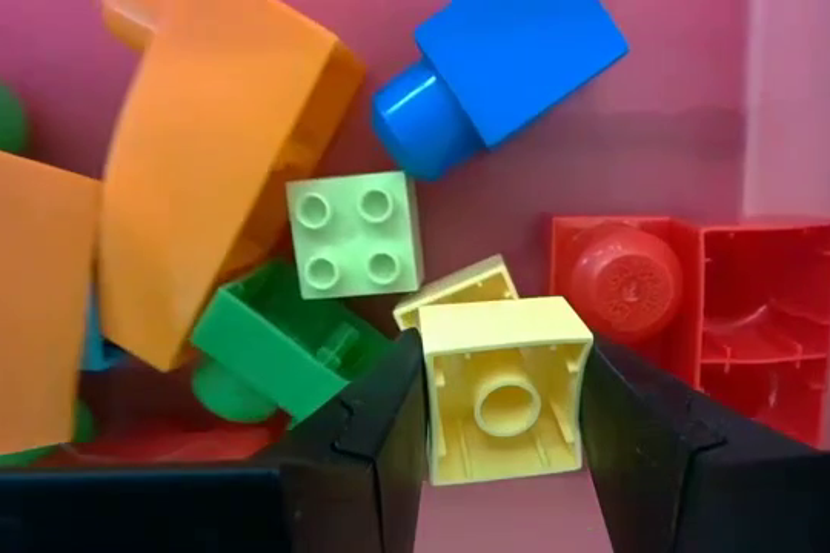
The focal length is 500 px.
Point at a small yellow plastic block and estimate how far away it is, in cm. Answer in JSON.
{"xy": [506, 346], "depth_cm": 9.2}
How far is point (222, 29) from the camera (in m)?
0.113
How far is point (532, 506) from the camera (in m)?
0.170
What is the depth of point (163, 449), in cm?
15.1
